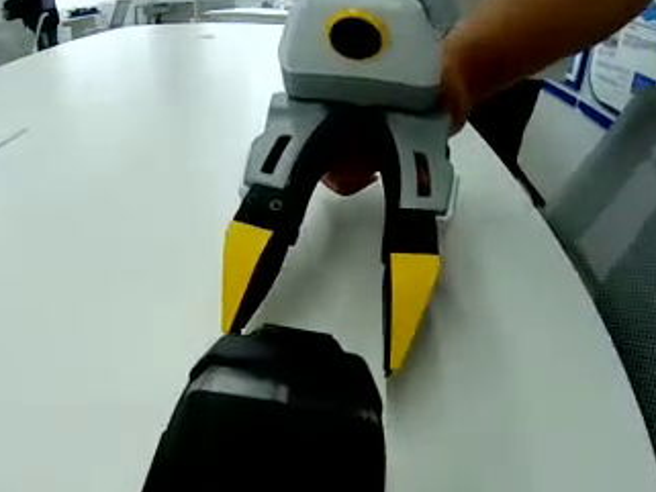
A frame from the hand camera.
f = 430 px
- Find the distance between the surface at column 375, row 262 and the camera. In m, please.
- Roughly 0.263 m from the viewpoint.
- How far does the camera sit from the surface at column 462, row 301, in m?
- Looks like 0.248 m.
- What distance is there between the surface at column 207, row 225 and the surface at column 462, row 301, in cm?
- The distance is about 16.5 cm.
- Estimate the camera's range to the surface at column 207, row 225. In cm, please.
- Roughly 26.9 cm.
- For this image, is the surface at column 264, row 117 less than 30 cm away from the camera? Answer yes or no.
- No
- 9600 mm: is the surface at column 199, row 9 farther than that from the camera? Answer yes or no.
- No
